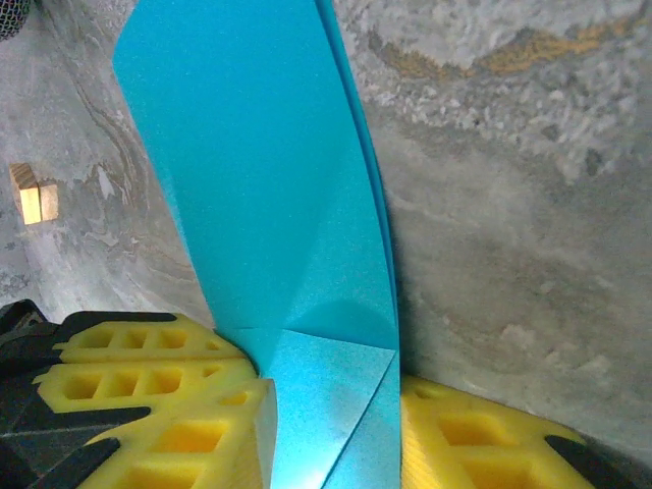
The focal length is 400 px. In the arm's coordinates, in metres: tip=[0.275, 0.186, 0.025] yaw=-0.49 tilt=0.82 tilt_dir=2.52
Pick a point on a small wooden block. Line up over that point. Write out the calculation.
Small wooden block: pixel (32, 195)
Spot straight below the gripper: (357, 378)
Offset right in the image ≈ -0.392 m
Offset up in the image ≈ -0.007 m, ignoring height (the point only appears above the landing spot because of the viewpoint)
Image right, in the arm's axes = (cos(yaw), sin(yaw)) = (cos(-0.49), sin(-0.49)) = (0.882, -0.471)
Image up, in the arm's axes = (-sin(yaw), cos(yaw)) = (0.471, 0.882)
Move = offset right * image right + offset up * image up = -0.392 * (0.882, -0.471) + (-0.007) * (0.471, 0.882) = (-0.349, 0.178) m
Goal = tip + move = (0.275, 0.186) + (-0.349, 0.178) = (-0.074, 0.364) m
Length of the move = sqrt((-0.349)^2 + 0.178^2) = 0.392 m
Lined up already (within 0.02 m)? 0.392 >= 0.02, so no
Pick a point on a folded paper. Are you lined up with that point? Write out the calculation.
Folded paper: pixel (265, 184)
Spot straight below the gripper: (357, 378)
Offset right in the image ≈ -0.032 m
Offset up in the image ≈ 0.045 m
Image right, in the arm's axes = (cos(yaw), sin(yaw)) = (cos(-0.49), sin(-0.49)) = (0.882, -0.471)
Image up, in the arm's axes = (-sin(yaw), cos(yaw)) = (0.471, 0.882)
Move = offset right * image right + offset up * image up = -0.032 * (0.882, -0.471) + 0.045 * (0.471, 0.882) = (-0.007, 0.055) m
Goal = tip + move = (0.275, 0.186) + (-0.007, 0.055) = (0.268, 0.241) m
Length of the move = sqrt((-0.007)^2 + 0.055^2) = 0.055 m
Lined up (within 0.02 m)? 0.055 >= 0.02, so no
